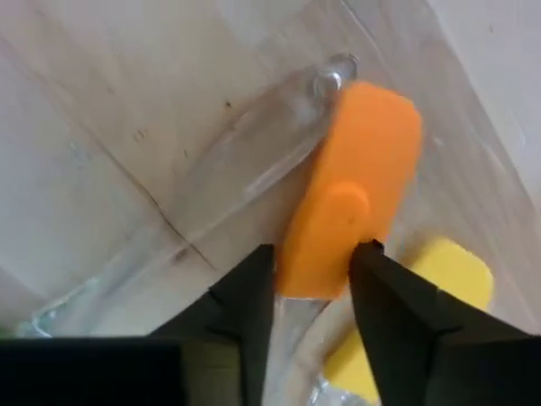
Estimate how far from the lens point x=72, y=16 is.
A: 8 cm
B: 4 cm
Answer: A
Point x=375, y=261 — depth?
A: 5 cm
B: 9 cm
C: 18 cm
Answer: B
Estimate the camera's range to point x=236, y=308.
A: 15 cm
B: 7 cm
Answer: B
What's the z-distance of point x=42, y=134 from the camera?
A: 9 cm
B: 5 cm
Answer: A
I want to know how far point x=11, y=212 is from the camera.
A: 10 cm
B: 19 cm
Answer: A
